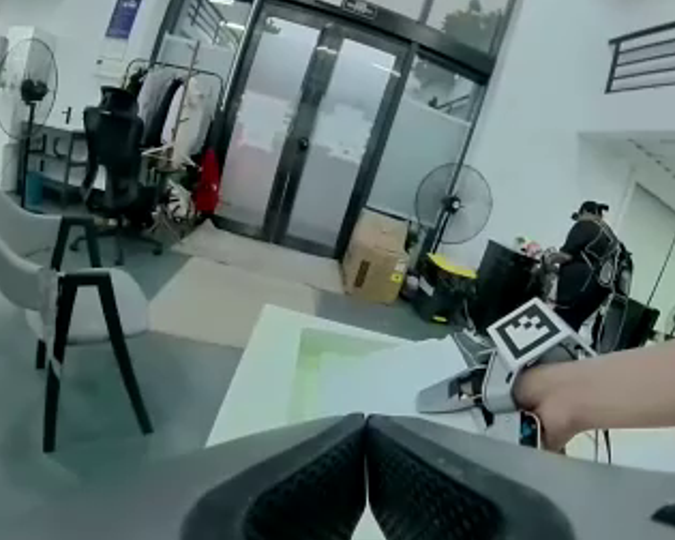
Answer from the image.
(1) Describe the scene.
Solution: This is a bright indoor room with white walls, seen at a tilt from a gripper-mounted camera. A hand holding a device with a square black-and-white marker reaches in from the right over a pale surface. Behind it are glass double doors, chairs, standing fans, a clothes rack and a person on the right.
(2) Is the camera closer to the spot seen at (309, 369) than to pixel (106, 328)? True or false?
Solution: True
(3) what depth is pixel (155, 146) at
Round it.
Solution: Approximately 2.5 meters
(4) What's the straight distance from the spot seen at (309, 369) over to pixel (106, 328)? Round it.
Solution: Approximately 0.7 meters
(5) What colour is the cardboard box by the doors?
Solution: Brown
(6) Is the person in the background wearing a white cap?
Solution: No, the cap is black.
